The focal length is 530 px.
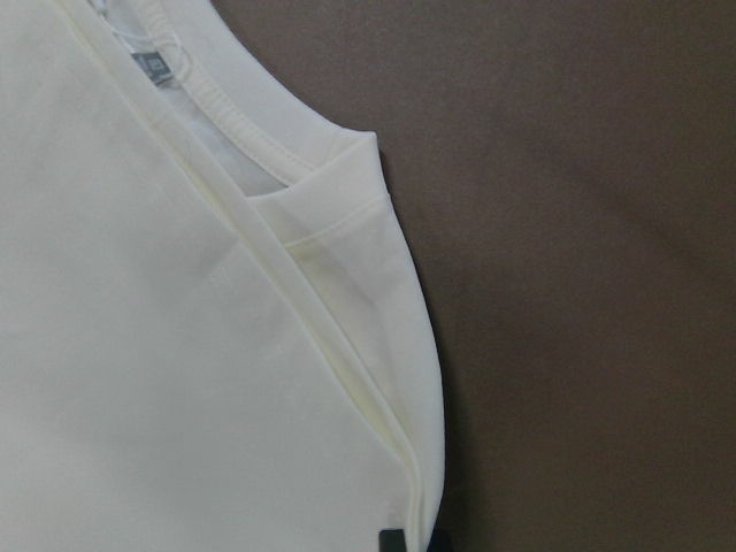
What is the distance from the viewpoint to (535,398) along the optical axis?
171 millimetres

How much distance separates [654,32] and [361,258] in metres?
0.120

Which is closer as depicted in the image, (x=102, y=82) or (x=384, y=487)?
(x=384, y=487)

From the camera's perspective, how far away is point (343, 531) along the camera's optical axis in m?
0.181

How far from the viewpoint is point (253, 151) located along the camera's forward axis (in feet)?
0.634

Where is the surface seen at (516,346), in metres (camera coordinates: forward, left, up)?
(0.173, -0.048, -0.024)

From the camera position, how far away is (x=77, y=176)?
0.216 metres

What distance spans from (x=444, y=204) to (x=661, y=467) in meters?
0.106

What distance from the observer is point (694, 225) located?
0.537 ft

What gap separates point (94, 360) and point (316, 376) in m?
0.093

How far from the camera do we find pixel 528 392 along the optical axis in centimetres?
17.1

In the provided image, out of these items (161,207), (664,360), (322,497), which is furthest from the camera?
(161,207)

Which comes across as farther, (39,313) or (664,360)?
(39,313)

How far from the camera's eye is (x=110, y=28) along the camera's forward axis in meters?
0.217

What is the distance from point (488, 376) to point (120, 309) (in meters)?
0.142

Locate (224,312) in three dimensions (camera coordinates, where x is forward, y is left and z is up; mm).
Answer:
(198, 54, -14)

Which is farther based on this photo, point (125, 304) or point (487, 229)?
point (125, 304)

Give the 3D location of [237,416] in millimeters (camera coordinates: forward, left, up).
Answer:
(194, 48, -52)

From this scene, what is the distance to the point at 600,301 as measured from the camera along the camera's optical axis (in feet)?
0.552

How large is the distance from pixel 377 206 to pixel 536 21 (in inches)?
3.24

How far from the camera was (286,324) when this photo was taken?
19.2cm

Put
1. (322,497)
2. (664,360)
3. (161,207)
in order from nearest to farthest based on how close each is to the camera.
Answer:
(664,360), (322,497), (161,207)

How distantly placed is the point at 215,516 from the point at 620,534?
0.448 ft
